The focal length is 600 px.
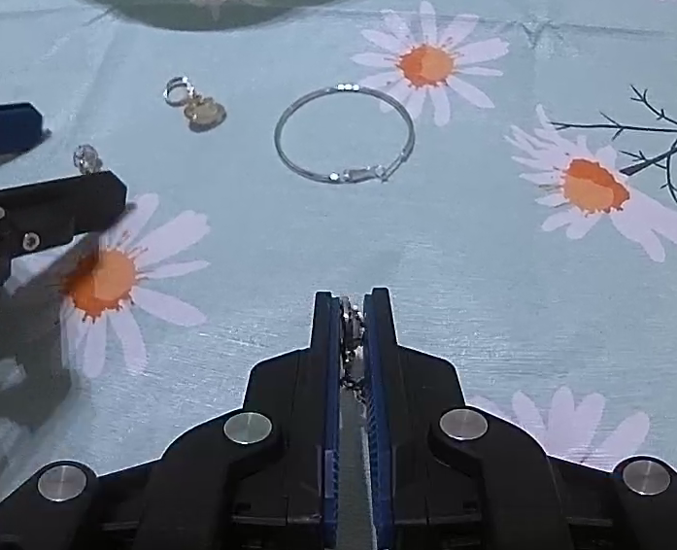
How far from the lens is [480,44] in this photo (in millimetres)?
199

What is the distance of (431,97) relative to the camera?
7.51 inches

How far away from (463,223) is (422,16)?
9.5cm

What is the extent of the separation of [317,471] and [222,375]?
0.077 meters

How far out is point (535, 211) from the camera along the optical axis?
164 mm

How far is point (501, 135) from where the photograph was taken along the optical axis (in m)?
0.179

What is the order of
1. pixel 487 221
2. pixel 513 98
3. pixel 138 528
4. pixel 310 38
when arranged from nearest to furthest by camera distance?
pixel 138 528
pixel 487 221
pixel 513 98
pixel 310 38

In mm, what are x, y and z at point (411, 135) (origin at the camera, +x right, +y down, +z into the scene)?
(23, -44, 184)

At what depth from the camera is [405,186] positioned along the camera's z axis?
174 mm

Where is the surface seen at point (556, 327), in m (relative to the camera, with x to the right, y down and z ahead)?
(0.055, 0.015, 0.145)

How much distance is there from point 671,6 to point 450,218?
0.138m

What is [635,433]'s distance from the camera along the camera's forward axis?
0.127m

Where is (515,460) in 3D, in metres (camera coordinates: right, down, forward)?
(0.022, 0.024, 0.071)

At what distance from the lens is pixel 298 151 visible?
0.185m

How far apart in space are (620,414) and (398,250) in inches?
2.88

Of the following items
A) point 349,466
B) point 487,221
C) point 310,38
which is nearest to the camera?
point 349,466

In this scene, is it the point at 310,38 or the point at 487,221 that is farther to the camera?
the point at 310,38

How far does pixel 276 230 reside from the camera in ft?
0.558

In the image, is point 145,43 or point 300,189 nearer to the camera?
point 300,189

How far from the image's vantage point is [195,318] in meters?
0.157

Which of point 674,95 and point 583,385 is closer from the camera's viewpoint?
point 583,385

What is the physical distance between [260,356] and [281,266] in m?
0.027

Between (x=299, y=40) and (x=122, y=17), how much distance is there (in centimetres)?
8.4
